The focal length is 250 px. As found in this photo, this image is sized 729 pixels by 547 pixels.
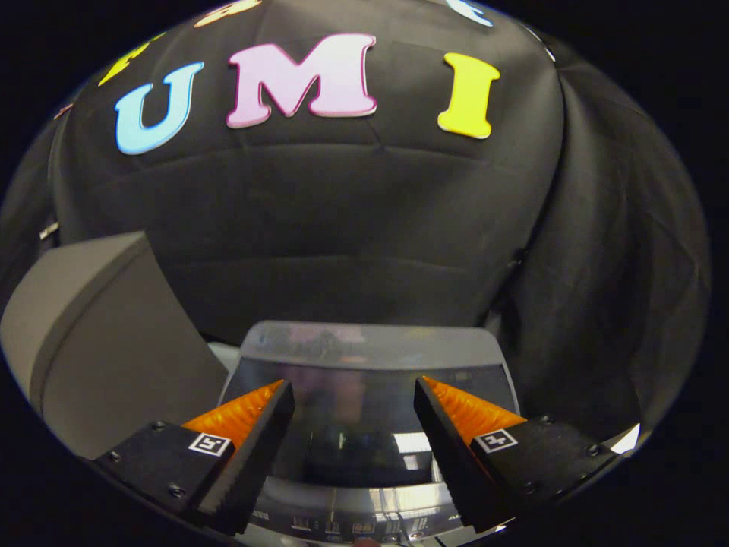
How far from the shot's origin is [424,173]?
0.56 metres

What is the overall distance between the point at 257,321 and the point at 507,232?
3.075 feet

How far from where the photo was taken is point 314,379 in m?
0.28

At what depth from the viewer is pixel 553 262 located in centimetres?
62.8

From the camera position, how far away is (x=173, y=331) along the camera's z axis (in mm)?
192

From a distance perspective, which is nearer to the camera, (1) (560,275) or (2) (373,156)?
(2) (373,156)

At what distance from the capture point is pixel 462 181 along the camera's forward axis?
1.906 feet

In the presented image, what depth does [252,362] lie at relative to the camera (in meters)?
0.29

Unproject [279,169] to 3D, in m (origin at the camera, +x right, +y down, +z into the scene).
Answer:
(-0.202, -0.289, 0.527)

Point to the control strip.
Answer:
(349, 524)

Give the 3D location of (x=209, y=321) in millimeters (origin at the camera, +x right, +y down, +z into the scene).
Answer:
(-607, 212, 828)

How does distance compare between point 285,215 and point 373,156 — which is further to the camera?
point 285,215

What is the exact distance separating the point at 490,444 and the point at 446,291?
81.0 cm

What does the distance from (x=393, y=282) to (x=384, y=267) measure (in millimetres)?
80

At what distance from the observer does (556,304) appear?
628 millimetres

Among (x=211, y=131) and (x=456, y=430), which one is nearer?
(x=456, y=430)

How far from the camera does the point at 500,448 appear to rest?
5.5 centimetres

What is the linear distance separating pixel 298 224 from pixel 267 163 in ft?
0.66
